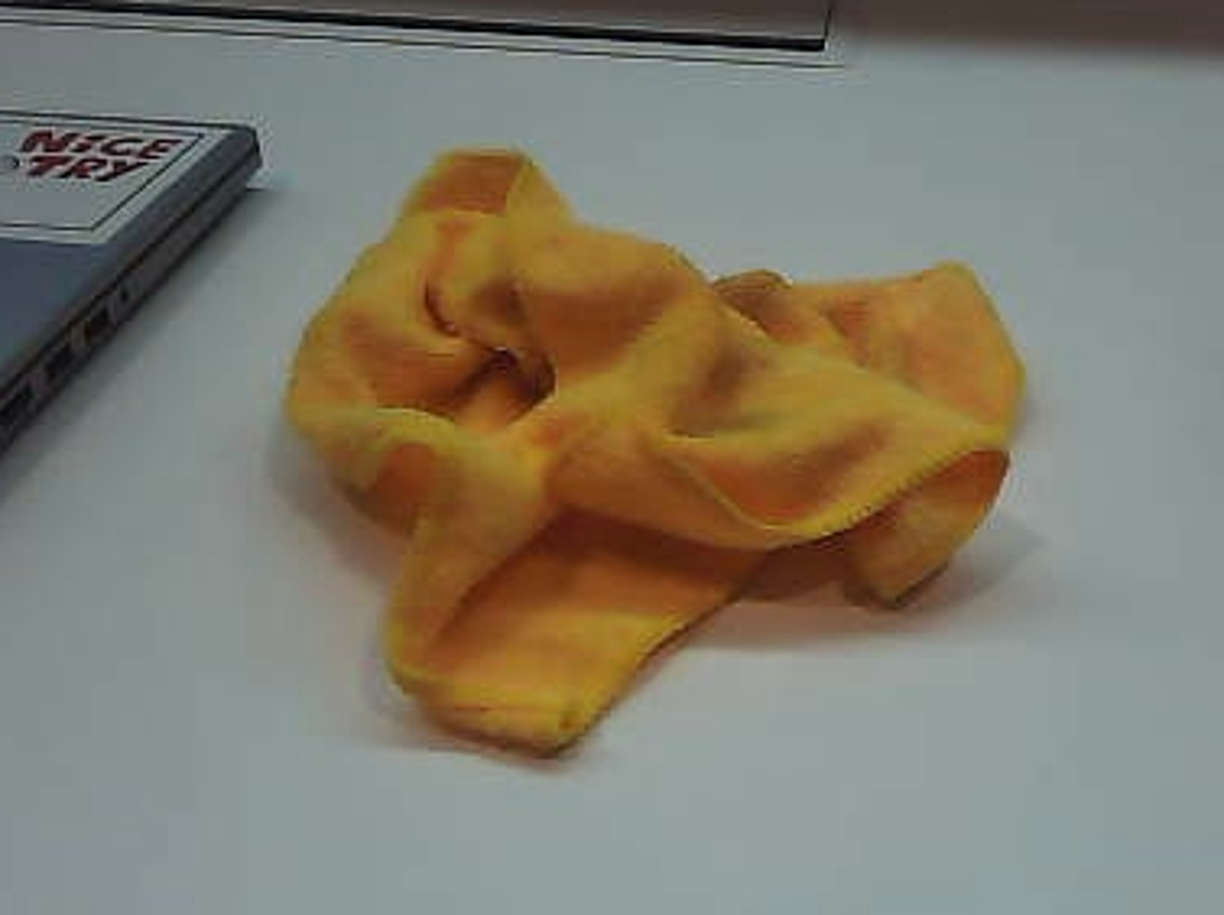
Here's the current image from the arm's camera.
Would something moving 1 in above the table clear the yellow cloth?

No.

